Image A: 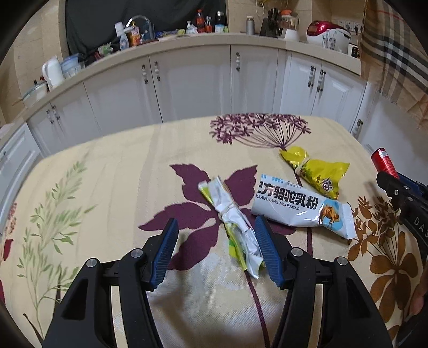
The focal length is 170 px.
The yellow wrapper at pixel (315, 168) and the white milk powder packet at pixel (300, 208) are 2 inches apart.
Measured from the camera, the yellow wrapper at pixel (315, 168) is 6 inches away.
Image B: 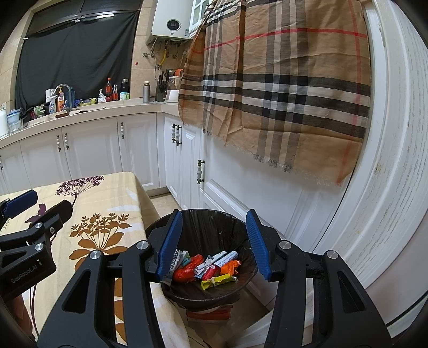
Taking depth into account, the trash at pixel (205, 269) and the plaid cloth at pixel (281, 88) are 18 inches apart.
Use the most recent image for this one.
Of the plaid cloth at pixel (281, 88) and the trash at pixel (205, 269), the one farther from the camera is the trash.
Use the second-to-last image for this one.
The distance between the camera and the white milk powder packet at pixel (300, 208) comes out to 5 inches.
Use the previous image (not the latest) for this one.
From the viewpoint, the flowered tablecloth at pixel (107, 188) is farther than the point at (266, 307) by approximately 3 inches.
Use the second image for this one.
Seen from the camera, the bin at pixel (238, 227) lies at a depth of 16 inches.
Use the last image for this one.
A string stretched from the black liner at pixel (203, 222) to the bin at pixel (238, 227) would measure 4 inches.
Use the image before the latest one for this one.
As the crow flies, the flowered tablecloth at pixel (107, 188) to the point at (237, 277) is 7 inches.
